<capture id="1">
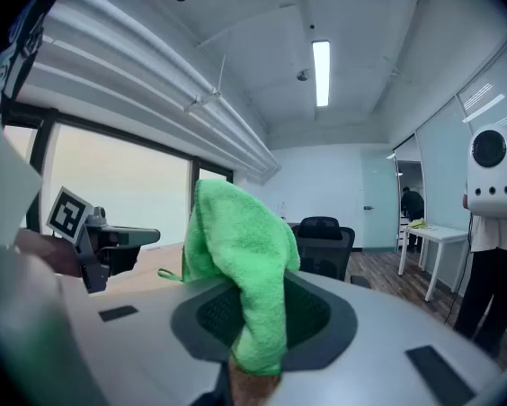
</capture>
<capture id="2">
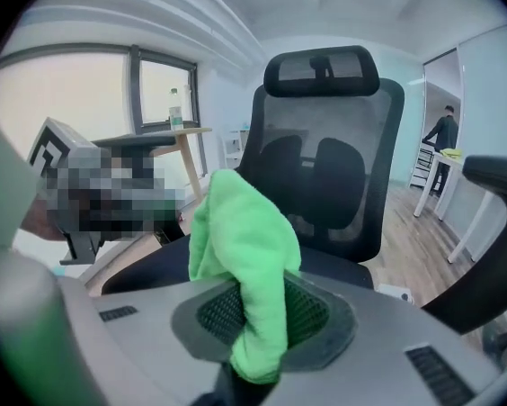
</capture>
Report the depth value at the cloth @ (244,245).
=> Around 0.08 m.
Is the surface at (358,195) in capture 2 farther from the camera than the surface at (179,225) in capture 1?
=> No.
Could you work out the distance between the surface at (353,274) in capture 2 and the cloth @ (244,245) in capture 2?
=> Around 0.29 m.
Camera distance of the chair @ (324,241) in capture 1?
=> Around 1.03 m.
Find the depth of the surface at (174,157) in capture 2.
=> Around 1.58 m.
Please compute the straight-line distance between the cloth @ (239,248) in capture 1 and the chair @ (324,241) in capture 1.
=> Around 1.16 m.
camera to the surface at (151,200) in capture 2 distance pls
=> Around 0.14 m.
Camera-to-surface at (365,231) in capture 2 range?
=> Around 0.27 m.
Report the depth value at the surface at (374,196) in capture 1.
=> Around 2.66 m.
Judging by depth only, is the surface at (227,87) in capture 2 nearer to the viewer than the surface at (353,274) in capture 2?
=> No.
